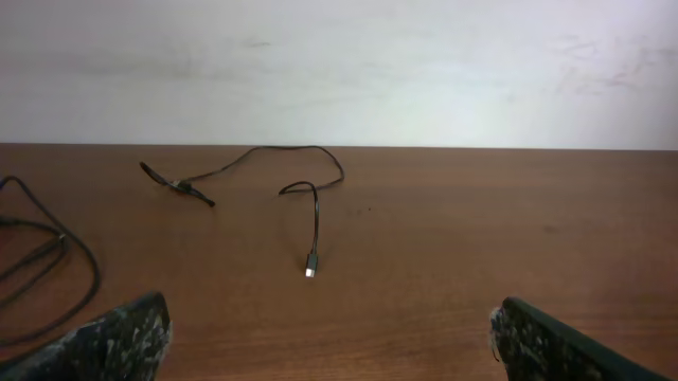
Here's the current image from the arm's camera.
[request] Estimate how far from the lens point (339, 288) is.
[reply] Around 33.0 cm.
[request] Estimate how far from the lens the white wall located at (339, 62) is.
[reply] Around 56.0 cm.
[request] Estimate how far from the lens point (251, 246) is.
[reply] Around 37.6 cm.
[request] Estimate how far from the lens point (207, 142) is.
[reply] Around 60.1 cm.
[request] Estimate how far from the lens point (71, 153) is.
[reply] Around 53.6 cm.
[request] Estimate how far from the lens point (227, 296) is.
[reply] Around 31.2 cm.
